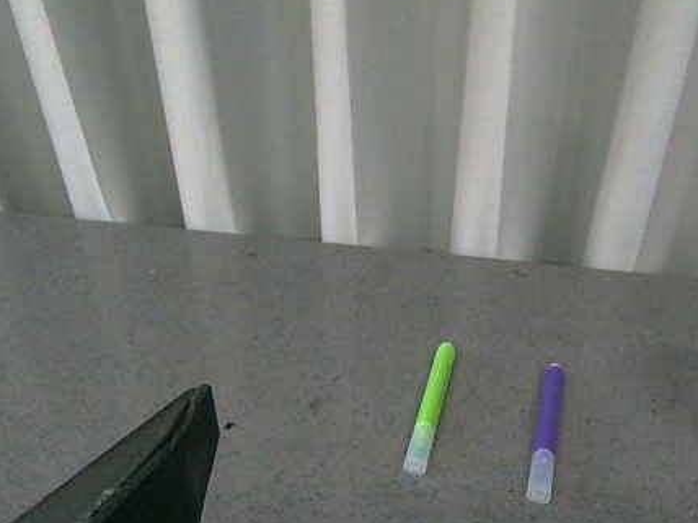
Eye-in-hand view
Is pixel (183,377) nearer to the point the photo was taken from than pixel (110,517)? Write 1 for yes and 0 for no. 0
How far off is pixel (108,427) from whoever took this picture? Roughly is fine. Somewhere near 48 cm.
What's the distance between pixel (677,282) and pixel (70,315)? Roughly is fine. I'd say 59 cm.
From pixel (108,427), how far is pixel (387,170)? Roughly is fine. approx 36 cm
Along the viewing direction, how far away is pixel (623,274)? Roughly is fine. Looks like 66 cm.
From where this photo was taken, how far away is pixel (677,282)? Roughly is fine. It's roughly 65 cm from the lens.
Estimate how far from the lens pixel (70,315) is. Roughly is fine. It's roughly 61 cm from the lens.
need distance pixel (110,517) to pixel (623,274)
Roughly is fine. ~67 cm
